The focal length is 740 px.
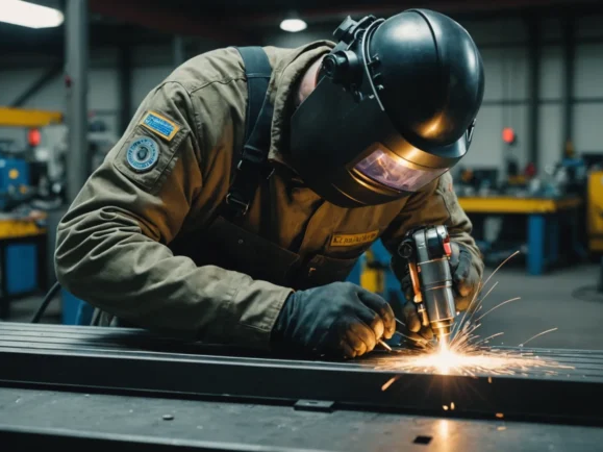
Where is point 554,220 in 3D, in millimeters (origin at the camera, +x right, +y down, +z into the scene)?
(2757, -62, 8233)

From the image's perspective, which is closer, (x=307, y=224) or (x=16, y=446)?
(x=16, y=446)

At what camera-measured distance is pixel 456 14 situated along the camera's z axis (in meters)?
10.6

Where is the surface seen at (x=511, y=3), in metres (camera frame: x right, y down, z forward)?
(2.46, -2.60, 8.81)

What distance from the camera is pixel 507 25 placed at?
11.0 metres

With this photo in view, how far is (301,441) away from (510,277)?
7.05 metres

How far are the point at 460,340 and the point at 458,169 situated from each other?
355 inches

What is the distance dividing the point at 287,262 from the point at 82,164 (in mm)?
3406

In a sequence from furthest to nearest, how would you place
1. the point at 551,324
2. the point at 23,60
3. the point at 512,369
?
the point at 23,60
the point at 551,324
the point at 512,369

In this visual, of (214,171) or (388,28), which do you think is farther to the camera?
(214,171)

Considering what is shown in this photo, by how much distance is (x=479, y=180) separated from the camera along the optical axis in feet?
28.8

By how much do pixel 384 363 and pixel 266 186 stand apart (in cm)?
47

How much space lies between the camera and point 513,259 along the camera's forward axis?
8.58 meters

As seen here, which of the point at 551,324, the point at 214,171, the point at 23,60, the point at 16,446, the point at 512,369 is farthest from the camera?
the point at 23,60

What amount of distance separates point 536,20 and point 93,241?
34.8 feet

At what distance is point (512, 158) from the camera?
388 inches

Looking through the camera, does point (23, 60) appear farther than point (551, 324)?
Yes

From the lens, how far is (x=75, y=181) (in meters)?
4.60

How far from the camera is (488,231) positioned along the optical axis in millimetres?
10929

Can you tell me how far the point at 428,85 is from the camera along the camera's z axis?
1.08 meters

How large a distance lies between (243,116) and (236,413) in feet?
2.05

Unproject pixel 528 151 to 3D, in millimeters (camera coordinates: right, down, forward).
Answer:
(3256, -1069, 10822)

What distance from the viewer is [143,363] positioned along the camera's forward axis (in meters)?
1.07
